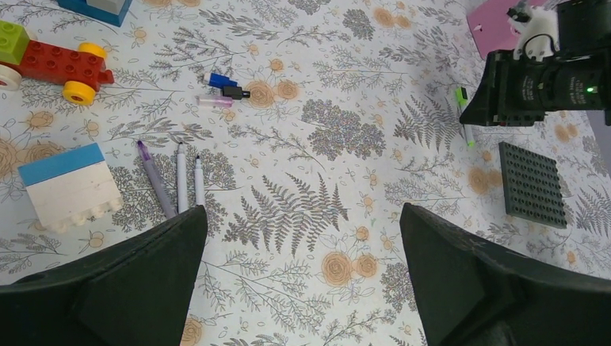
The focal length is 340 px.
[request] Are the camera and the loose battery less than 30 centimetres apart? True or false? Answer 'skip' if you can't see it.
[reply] skip
[request] is the pale pink cap closer than 90 centimetres to the camera
True or false? Answer 'skip' if you can't see it.
[reply] true
[request] is there a dark grey baseplate here
True or false?
[reply] true
